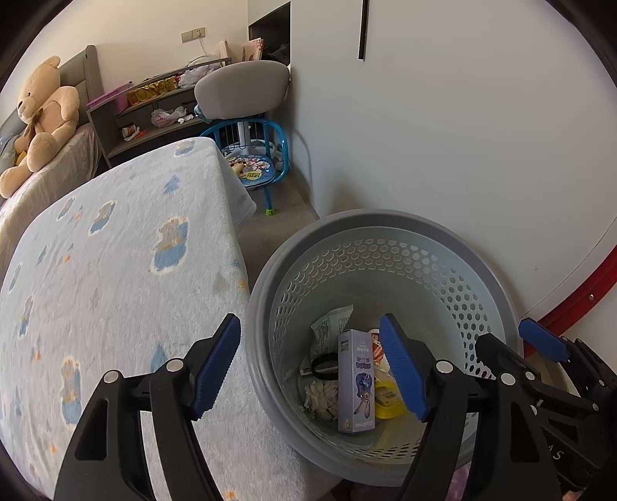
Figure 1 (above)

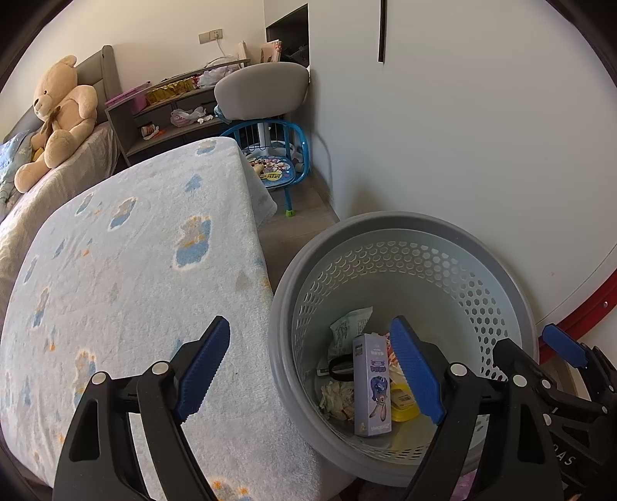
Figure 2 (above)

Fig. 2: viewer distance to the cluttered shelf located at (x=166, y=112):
42.2 inches
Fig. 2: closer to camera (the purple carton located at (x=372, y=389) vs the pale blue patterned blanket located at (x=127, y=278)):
the pale blue patterned blanket
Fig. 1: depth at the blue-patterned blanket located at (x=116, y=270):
9.0 inches
